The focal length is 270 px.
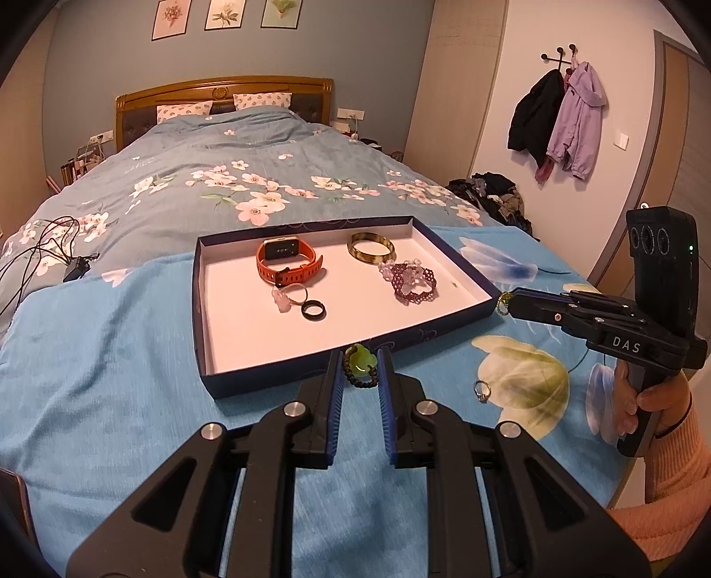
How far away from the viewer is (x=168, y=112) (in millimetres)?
1282

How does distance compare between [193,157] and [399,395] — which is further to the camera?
[193,157]

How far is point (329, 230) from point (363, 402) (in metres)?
0.22

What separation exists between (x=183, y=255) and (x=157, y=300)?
8.1 centimetres

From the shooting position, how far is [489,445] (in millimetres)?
66

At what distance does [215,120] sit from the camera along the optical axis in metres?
1.38

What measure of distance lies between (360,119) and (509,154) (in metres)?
1.35

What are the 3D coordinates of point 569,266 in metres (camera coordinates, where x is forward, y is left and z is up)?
(0.445, -0.436, 0.041)

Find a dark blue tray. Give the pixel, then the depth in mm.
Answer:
[249, 382], 170 mm

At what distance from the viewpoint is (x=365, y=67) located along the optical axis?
1818 millimetres

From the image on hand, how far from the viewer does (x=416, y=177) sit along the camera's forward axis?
1051mm

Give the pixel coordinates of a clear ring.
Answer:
(292, 295)

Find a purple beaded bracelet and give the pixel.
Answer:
(411, 284)

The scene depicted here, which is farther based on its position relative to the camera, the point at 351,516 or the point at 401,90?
the point at 401,90

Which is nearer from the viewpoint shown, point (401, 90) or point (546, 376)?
point (546, 376)

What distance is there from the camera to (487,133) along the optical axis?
5.310ft

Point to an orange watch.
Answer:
(286, 265)

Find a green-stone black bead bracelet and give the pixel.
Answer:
(361, 367)

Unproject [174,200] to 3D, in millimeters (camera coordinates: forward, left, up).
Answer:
(471, 397, 186)

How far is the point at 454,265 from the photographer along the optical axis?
33.7cm

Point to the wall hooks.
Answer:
[561, 60]

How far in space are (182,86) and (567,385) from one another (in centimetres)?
245.6

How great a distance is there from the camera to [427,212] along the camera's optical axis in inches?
28.64
